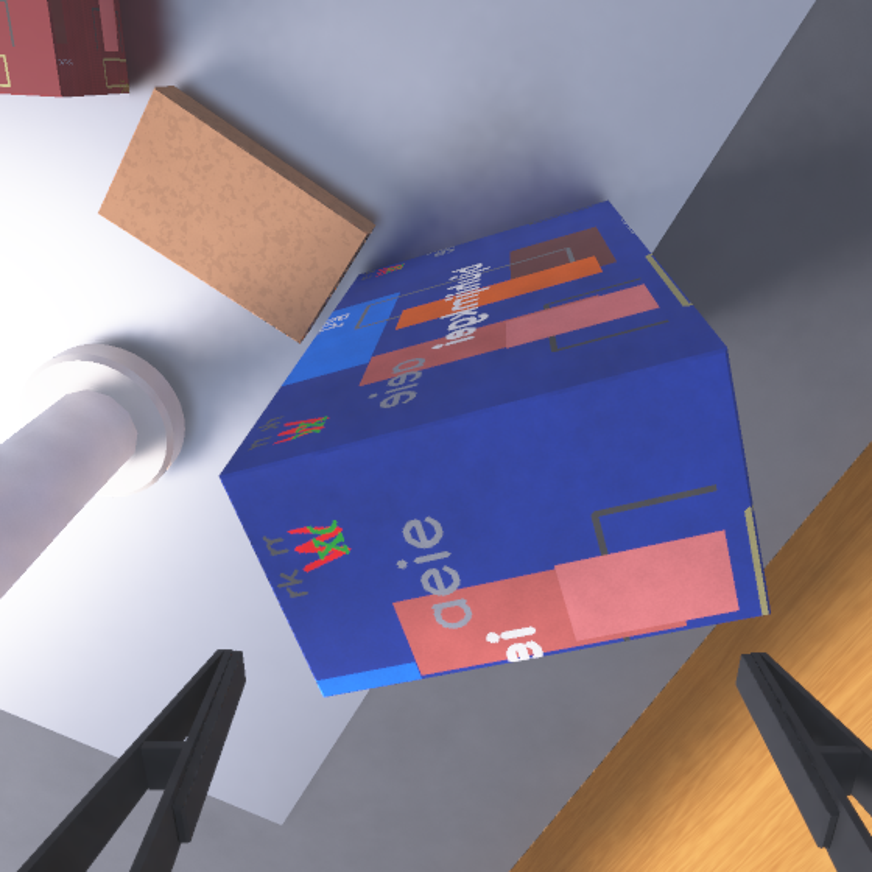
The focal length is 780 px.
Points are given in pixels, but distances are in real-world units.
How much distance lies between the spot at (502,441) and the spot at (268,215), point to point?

23.3 cm

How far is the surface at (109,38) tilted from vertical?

0 deg

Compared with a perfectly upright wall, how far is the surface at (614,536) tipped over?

90 deg

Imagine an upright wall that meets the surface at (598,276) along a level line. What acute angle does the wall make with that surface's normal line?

90 deg

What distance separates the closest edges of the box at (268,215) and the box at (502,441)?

0.6 cm

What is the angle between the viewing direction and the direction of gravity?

26 deg

